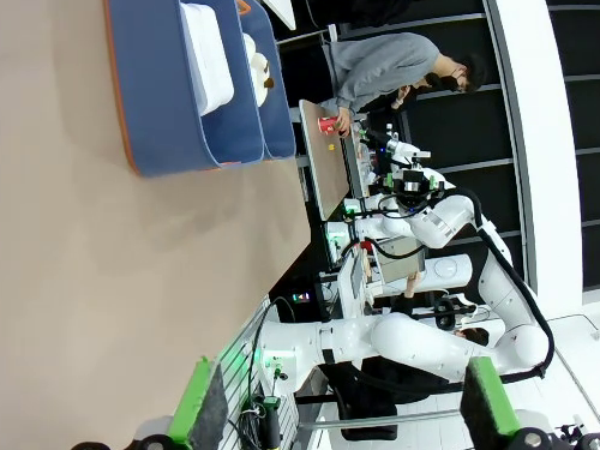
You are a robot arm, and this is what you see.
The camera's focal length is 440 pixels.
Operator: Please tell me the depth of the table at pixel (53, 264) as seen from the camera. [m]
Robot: It's roughly 0.31m from the lens.
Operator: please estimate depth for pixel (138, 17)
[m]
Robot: Its depth is about 0.40m.
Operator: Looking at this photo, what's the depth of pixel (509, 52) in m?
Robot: Maybe 3.60m.
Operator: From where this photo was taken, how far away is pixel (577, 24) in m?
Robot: I'd estimate 3.31m.
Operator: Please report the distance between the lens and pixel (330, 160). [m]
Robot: Estimated at 2.38m.
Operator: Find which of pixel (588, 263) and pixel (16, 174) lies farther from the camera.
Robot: Pixel (588, 263) lies farther out.
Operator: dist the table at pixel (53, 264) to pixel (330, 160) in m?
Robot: It's about 2.14m.
